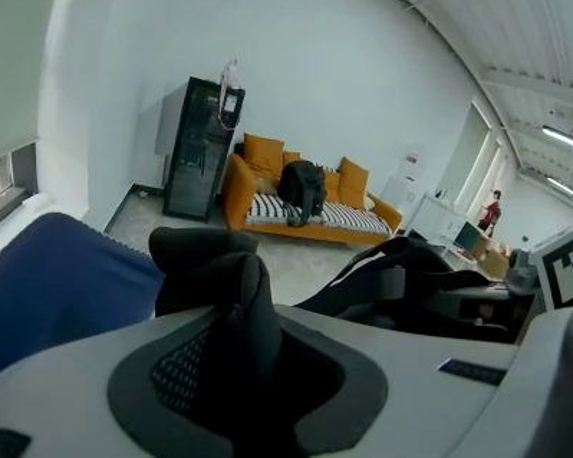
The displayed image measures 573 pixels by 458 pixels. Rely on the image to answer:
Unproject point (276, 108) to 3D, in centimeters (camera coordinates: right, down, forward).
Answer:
(-5.2, -101.1, 166.7)

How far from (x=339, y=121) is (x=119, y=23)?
6.300 ft

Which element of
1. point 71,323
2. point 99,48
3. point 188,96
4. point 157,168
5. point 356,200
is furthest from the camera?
point 356,200

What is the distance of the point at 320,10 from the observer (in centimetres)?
131.9

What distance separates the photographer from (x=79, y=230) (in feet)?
0.559

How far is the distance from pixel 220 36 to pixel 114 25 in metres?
1.063

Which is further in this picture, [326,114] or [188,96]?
[326,114]

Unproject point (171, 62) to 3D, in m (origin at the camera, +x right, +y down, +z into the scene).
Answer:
(-0.782, -1.208, 1.141)

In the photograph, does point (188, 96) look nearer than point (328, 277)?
Yes

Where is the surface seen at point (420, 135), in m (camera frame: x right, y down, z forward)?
(1.744, -1.113, 2.511)

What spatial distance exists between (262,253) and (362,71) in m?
1.911

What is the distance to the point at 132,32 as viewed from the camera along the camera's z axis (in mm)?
568

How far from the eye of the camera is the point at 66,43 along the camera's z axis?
1.033 ft

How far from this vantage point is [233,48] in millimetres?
1263

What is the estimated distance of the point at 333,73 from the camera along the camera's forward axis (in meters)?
1.681

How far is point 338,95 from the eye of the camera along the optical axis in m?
1.812

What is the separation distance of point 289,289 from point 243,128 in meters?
1.296

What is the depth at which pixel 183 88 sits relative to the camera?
4.205ft

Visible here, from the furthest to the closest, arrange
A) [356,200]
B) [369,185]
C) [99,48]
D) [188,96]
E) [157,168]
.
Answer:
[369,185]
[356,200]
[157,168]
[188,96]
[99,48]

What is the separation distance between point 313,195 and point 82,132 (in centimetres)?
138.9

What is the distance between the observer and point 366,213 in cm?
223.1

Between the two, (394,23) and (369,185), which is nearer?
(394,23)

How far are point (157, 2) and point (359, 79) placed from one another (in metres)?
1.809
